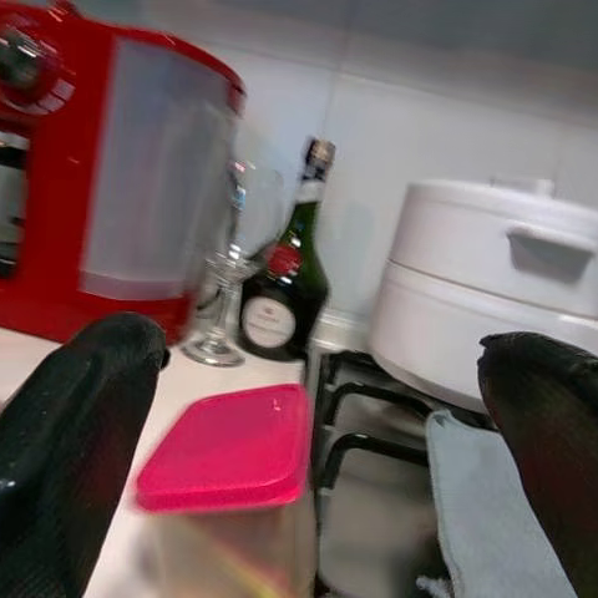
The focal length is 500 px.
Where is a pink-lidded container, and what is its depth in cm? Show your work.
Location: (223, 485)
Edges: (136, 497), (309, 490)
Size in pixels = √((309 − 136)² + (497 − 490)²) = 173 px
True size ≈ 6.2 cm
Distance from the camera = focal length × true size ÷ size in pixels = 500 × 6.2 ÷ 173 = 17.9 cm
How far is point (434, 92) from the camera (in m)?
0.61
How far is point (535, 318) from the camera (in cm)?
36.9
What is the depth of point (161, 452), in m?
0.21
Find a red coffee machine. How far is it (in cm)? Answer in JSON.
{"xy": [126, 112], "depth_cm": 42.5}
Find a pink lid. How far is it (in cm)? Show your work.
Location: (233, 454)
Edges: (152, 455), (309, 443)
Size in pixels = √((309 − 152)² + (455 − 443)²) = 157 px
True size ≈ 6.4 cm
Distance from the camera = focal length × true size ÷ size in pixels = 500 × 6.4 ÷ 157 = 20.4 cm
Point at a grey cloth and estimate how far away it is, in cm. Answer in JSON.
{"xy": [500, 555], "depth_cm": 21.7}
